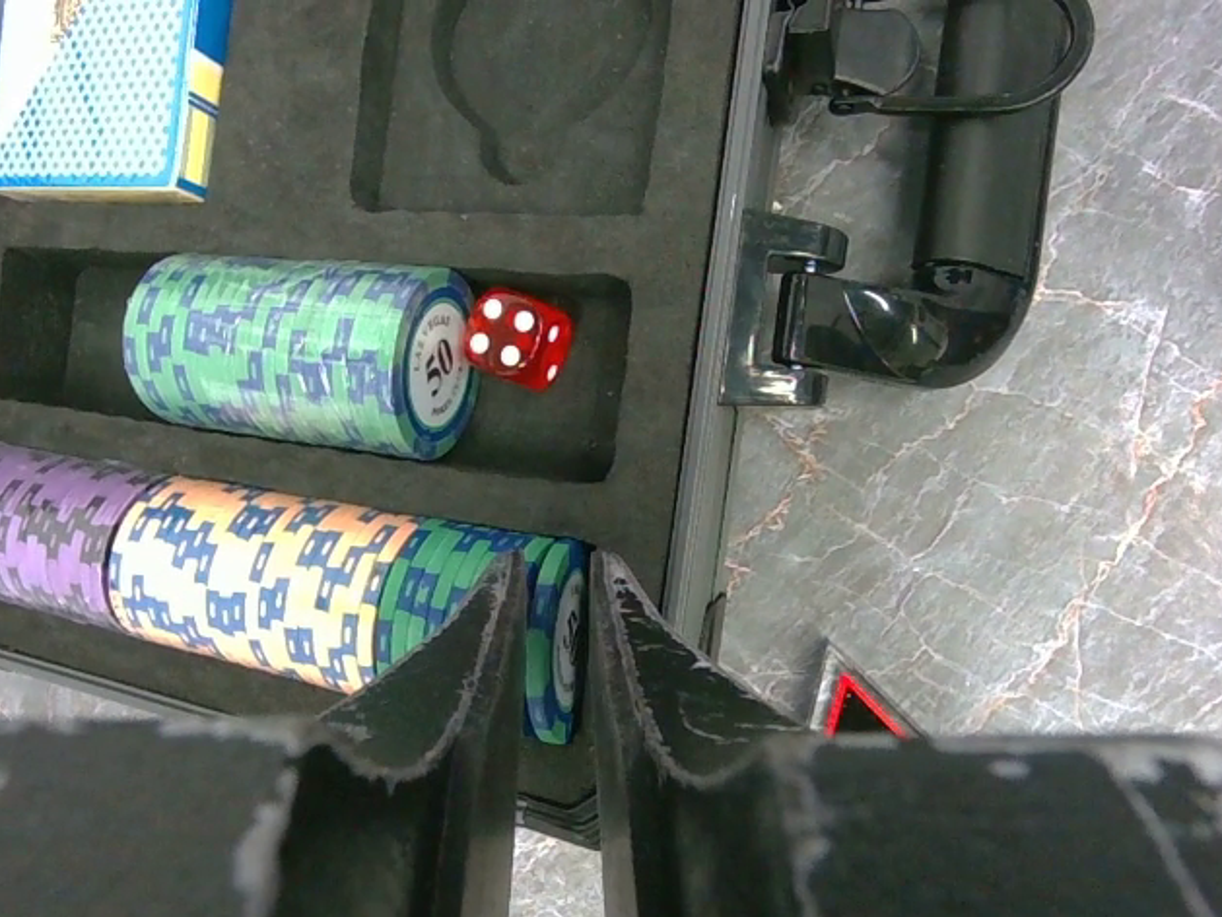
Input: Ignore everything else; how wide is the red die? A rough figure will do.
Output: roughly 0.02 m
